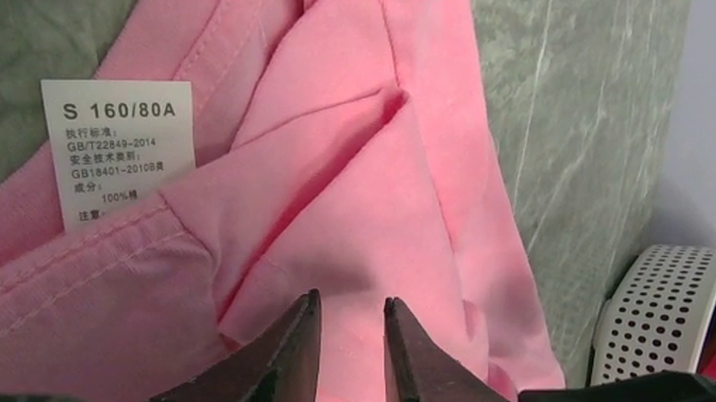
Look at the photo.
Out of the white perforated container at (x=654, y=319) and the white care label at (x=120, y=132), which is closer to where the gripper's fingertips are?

the white care label

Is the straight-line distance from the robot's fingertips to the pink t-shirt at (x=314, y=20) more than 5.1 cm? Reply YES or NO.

YES

